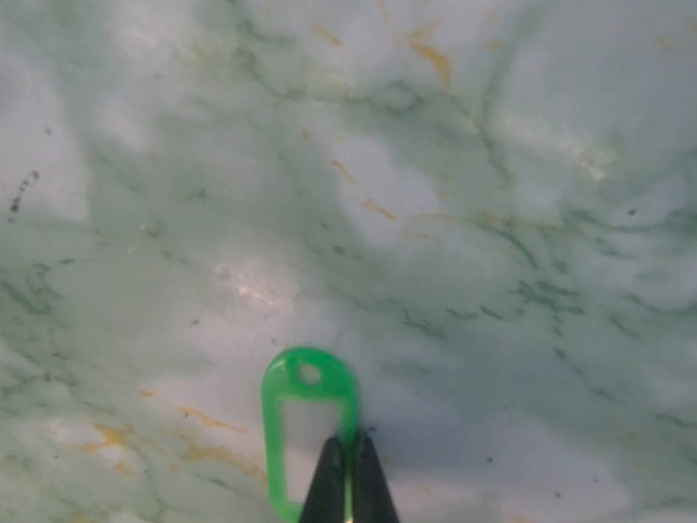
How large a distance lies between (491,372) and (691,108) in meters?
0.06

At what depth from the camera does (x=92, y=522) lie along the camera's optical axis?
12.3 cm

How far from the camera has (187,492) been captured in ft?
0.37

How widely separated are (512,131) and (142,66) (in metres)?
0.07

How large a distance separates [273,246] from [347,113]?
3.0 cm

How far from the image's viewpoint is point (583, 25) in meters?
0.07

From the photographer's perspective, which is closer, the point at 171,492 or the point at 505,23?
the point at 505,23

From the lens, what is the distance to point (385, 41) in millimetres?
69

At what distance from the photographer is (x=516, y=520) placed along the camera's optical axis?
105 millimetres

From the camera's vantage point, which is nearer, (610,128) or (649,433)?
(610,128)

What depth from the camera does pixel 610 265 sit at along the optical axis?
80 mm

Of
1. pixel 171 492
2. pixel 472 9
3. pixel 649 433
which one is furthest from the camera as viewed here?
pixel 171 492

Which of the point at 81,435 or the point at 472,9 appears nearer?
the point at 472,9

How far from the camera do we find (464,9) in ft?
0.22

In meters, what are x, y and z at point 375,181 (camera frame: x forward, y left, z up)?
(0.078, -0.005, 0.015)

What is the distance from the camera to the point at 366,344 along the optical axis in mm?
91

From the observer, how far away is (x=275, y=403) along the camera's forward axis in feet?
0.33

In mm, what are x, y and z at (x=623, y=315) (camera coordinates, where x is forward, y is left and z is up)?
(83, -55, -10)

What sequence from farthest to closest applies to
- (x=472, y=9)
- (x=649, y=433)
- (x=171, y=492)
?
(x=171, y=492) → (x=649, y=433) → (x=472, y=9)

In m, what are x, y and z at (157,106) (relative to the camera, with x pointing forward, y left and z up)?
(0.077, 0.038, 0.029)

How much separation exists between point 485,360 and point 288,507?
0.214ft

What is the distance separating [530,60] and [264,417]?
0.301ft

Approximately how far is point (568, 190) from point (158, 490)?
0.12 metres
